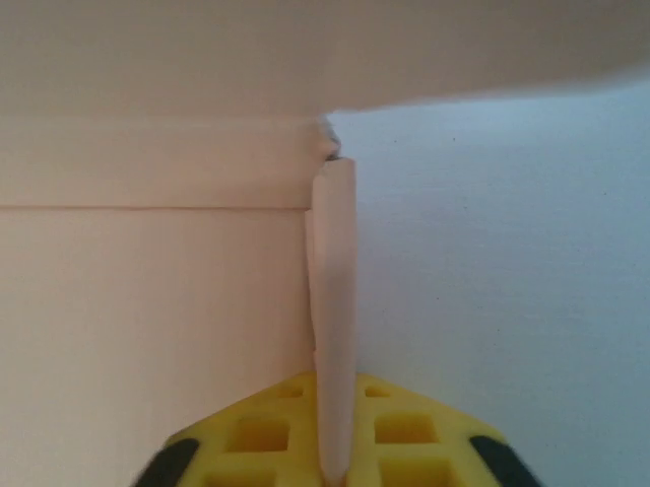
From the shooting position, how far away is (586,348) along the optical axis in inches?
3.34

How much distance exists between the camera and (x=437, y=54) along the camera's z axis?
0.306 feet

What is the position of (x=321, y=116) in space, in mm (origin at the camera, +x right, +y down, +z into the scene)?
(-1, -31, 97)

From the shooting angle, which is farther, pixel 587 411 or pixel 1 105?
pixel 1 105

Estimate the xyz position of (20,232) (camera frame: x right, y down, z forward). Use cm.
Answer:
(-8.4, -0.3, 10.7)

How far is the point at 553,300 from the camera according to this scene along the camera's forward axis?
0.09 metres

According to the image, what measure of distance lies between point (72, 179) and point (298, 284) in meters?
0.07

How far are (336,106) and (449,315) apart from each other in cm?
5.6

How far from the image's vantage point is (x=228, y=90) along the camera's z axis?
0.331 ft

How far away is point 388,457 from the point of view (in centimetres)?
5.9

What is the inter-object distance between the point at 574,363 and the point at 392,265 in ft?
0.14

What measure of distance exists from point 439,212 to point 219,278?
55 millimetres

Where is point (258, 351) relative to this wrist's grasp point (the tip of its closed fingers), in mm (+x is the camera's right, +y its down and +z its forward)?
(-18, -9, 3)

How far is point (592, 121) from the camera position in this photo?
0.286 feet

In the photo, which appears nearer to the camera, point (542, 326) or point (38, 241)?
point (542, 326)

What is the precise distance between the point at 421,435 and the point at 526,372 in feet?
0.11

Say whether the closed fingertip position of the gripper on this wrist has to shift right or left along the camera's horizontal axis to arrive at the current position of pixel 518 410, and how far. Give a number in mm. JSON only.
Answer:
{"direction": "right", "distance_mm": 41}

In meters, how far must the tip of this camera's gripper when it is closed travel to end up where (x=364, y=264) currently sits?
0.03

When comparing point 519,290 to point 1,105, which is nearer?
point 519,290

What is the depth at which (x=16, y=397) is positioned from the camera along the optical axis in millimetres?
108

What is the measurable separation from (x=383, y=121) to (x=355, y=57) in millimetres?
17

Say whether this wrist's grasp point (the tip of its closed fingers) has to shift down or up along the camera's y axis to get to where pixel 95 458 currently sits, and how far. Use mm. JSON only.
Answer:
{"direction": "down", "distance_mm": 21}

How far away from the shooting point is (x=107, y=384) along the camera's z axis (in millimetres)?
103

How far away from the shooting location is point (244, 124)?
3.89 inches

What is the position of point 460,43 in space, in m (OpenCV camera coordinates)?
(0.031, -0.047, 0.092)
